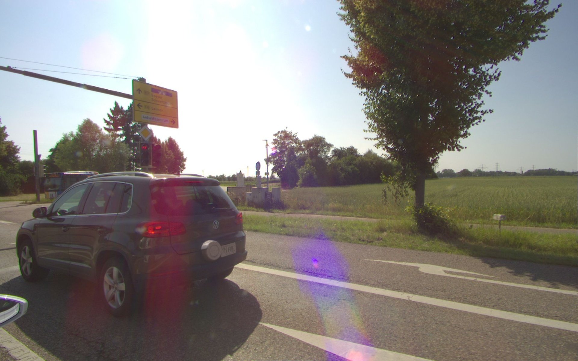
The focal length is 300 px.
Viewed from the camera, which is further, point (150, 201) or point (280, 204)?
point (280, 204)

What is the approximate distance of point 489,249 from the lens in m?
7.00

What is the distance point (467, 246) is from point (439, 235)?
3.50 ft

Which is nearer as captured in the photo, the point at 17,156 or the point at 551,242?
the point at 551,242

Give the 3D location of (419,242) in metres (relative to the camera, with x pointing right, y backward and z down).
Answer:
(3.38, -7.68, 1.42)

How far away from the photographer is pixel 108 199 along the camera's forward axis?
376 cm

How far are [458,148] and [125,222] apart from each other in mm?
9232

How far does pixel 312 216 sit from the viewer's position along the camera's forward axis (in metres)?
14.9

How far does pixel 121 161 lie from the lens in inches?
1909

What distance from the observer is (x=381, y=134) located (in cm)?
964

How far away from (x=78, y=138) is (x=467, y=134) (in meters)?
49.9

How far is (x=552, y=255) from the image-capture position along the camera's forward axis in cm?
641

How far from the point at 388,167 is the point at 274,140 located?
26.8 metres

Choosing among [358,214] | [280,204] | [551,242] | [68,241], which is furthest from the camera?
[280,204]

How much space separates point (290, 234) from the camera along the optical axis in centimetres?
921

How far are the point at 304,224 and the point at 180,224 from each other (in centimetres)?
820

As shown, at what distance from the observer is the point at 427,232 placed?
888 centimetres

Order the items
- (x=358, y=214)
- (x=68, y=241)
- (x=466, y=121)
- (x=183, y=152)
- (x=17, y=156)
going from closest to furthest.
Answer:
(x=68, y=241), (x=466, y=121), (x=358, y=214), (x=17, y=156), (x=183, y=152)

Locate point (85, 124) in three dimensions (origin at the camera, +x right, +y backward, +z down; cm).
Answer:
(-3102, -4509, -906)

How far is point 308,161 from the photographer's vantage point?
1882 inches

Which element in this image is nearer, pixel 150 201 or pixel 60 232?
pixel 150 201

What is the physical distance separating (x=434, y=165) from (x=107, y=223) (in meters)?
8.42

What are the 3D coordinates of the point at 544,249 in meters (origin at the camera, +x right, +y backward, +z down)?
(6.50, -7.53, 1.56)
